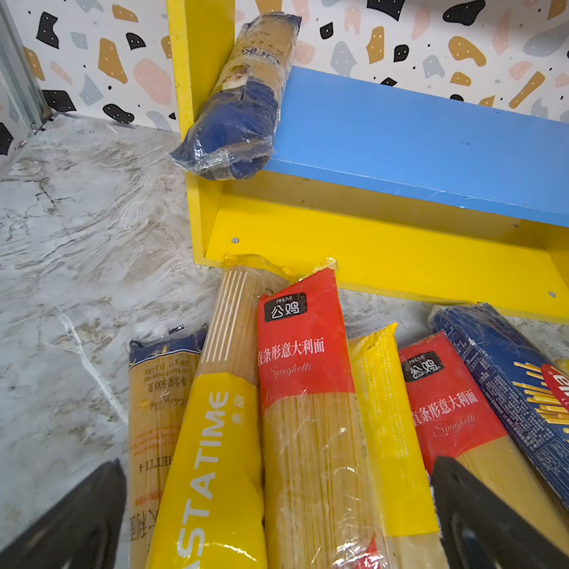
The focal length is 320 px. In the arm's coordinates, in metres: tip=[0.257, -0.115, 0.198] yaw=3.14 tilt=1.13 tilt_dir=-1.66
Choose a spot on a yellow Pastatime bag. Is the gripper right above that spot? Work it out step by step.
Yellow Pastatime bag: at (209, 532)
Spot straight below the gripper: (243, 527)
Error right in the image ≈ -0.020 m
Error up in the image ≈ -0.003 m
Image right, in the arm's axes = (cos(yaw), sin(yaw)) = (cos(3.14), sin(3.14)) = (-1.000, 0.002)
Image up, in the arm's axes = (-sin(yaw), cos(yaw)) = (-0.002, -1.000)
Move = error right * image right + error up * image up = -0.020 * (-1.000, 0.002) + (-0.003) * (-0.002, -1.000) = (0.020, 0.003) m
Goal = tip + move = (0.257, -0.115) + (0.020, 0.003) = (0.277, -0.112) m
Distance to move = sqrt(0.020^2 + 0.003^2) = 0.02022 m
Lined up (within 0.02 m)? 0.02022 >= 0.02, so no
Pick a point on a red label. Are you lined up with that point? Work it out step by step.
Red label: at (456, 421)
Spot straight below the gripper: (243, 527)
Error right in the image ≈ 0.183 m
Error up in the image ≈ 0.072 m
Image right, in the arm's axes = (cos(yaw), sin(yaw)) = (cos(3.14), sin(3.14)) = (-1.000, 0.002)
Image up, in the arm's axes = (-sin(yaw), cos(yaw)) = (-0.002, -1.000)
Move = error right * image right + error up * image up = 0.183 * (-1.000, 0.002) + 0.072 * (-0.002, -1.000) = (-0.183, -0.072) m
Goal = tip + move = (0.257, -0.115) + (-0.183, -0.072) = (0.074, -0.187) m
Distance to move = sqrt((-0.183)^2 + (-0.072)^2) = 0.197 m
Lined up (within 0.02 m)? 0.197 >= 0.02, so no
